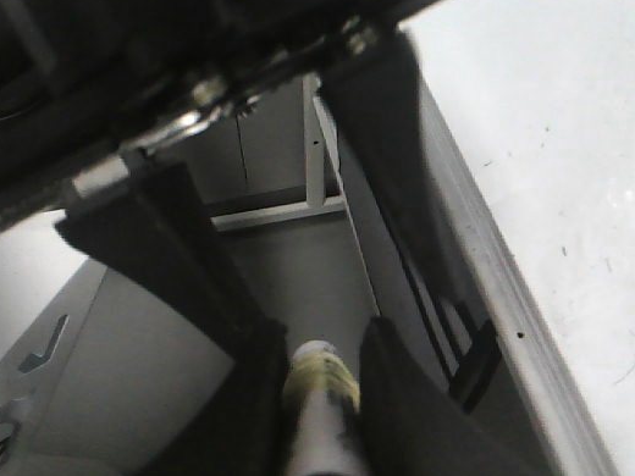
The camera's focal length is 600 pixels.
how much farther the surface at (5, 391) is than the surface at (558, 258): 18 cm
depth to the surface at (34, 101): 15 cm
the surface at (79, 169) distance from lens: 14 cm
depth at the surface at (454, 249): 30 cm
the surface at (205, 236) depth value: 16 cm
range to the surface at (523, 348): 25 cm
